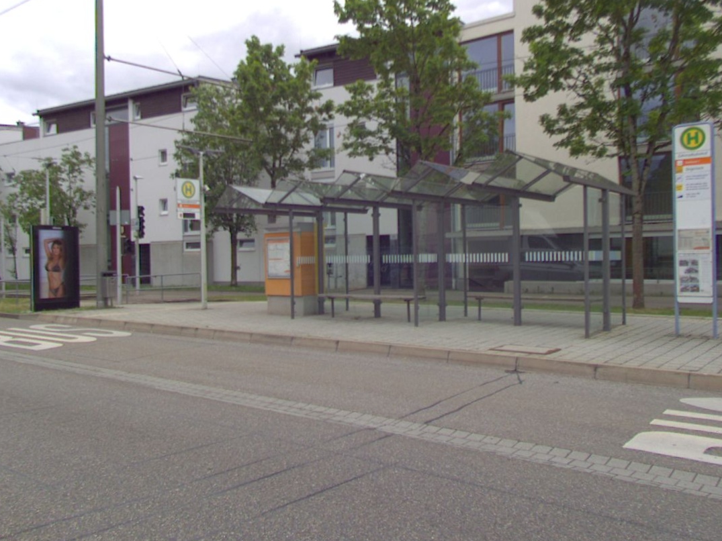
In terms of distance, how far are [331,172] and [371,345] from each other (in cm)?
2195

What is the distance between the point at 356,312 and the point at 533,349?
6.44 meters

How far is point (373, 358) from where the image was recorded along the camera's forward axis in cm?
986

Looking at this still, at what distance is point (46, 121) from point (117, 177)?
7.64 m

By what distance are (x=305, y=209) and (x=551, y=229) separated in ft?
48.2

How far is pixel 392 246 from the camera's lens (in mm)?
29946

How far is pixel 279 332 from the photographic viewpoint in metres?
11.8

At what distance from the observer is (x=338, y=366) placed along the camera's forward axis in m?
9.33

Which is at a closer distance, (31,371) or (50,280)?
(31,371)

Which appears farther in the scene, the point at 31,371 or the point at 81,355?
the point at 81,355

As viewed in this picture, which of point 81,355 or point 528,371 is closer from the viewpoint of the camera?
point 528,371

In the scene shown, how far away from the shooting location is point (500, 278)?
3224 centimetres

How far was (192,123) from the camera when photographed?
101 ft

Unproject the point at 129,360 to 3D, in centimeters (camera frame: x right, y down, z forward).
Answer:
(-370, 140, 1050)

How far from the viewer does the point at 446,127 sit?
2367 centimetres

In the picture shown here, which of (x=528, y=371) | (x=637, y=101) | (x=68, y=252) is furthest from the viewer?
(x=68, y=252)

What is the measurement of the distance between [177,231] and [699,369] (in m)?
31.7

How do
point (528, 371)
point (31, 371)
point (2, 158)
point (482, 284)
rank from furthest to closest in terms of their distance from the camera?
1. point (2, 158)
2. point (482, 284)
3. point (31, 371)
4. point (528, 371)

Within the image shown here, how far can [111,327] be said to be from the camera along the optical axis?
14.5 m

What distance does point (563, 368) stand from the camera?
8443mm

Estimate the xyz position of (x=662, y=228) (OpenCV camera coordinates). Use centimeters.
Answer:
(977, -134, 2257)

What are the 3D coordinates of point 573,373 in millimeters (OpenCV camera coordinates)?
(2545, 1211, 8335)

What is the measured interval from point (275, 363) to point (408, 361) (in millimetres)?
1915
